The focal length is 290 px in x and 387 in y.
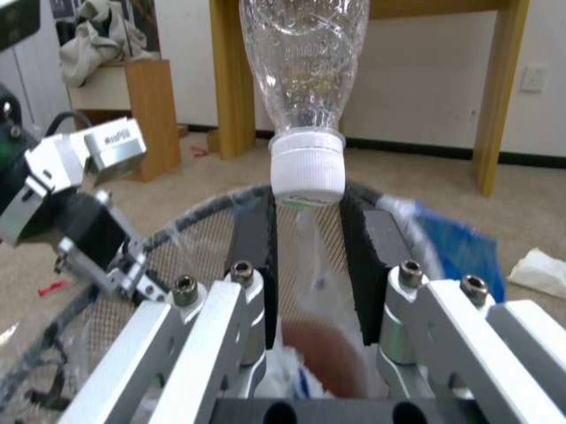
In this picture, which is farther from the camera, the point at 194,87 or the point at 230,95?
the point at 194,87

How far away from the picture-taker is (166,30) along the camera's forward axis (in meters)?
2.22

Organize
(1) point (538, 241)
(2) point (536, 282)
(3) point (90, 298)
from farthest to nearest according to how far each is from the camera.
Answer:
(1) point (538, 241), (2) point (536, 282), (3) point (90, 298)

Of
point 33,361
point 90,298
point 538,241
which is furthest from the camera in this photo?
point 538,241

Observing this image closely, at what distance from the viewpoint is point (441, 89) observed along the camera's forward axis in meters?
1.52

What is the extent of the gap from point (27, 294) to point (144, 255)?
2.605 ft

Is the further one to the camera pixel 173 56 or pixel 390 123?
pixel 173 56

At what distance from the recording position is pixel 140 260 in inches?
8.72

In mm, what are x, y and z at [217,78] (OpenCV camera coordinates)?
(-382, -569, 1595)

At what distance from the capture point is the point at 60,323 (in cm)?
18.3

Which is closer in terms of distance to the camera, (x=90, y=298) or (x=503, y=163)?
(x=90, y=298)

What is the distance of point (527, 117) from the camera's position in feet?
4.58

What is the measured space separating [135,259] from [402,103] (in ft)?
5.48

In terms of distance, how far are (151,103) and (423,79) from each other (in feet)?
4.73

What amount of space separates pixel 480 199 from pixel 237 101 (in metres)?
1.33

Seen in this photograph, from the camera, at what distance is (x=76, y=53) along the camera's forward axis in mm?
1302

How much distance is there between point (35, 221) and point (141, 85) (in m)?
1.39

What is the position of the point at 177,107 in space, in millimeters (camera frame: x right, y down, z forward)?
(-900, -668, 2375)

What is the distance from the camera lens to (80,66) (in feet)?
4.24

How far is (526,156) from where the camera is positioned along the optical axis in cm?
143.7

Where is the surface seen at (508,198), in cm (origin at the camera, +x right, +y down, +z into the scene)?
(91.7, -4.8, 116.7)

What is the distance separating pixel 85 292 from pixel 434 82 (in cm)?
172.5

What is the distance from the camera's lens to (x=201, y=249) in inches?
9.44
